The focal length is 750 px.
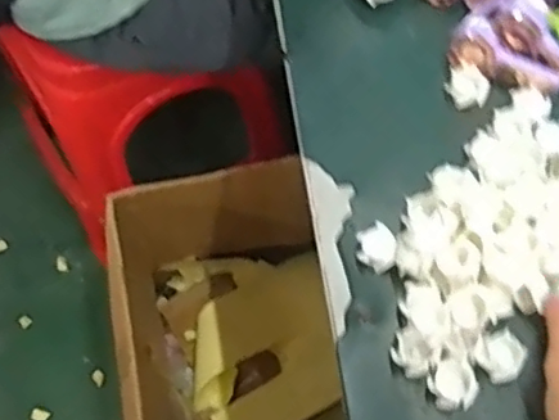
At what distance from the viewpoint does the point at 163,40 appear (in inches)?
35.76

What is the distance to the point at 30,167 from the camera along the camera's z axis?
143.2cm

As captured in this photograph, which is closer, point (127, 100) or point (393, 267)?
point (393, 267)

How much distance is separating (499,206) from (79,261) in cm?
99.1

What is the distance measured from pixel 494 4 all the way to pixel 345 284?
0.27 m

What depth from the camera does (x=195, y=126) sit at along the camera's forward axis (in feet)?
5.14

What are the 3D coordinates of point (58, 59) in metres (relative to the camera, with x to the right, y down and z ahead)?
(-0.270, -0.184, 0.978)

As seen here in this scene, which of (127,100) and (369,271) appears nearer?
(369,271)

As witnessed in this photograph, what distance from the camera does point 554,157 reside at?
0.56 meters

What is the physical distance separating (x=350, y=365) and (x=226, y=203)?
1.767 feet

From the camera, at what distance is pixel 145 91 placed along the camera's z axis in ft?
3.44

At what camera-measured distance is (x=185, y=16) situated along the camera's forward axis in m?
0.89

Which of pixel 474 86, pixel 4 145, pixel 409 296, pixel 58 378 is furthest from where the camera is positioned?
pixel 4 145

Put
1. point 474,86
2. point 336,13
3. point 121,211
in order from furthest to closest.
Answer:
1. point 121,211
2. point 336,13
3. point 474,86

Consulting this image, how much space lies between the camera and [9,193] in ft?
4.73

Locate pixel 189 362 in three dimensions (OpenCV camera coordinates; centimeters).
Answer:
(-13.4, 23.0, 113.6)

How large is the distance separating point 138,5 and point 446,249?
50.8cm

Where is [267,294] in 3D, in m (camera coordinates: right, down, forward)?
(-0.017, 0.133, 1.176)

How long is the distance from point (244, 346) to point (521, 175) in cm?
67.8

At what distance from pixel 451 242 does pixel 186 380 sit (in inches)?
27.00

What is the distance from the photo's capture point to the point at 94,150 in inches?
44.52

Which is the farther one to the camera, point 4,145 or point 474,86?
point 4,145

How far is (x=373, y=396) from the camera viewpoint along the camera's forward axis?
0.51 meters
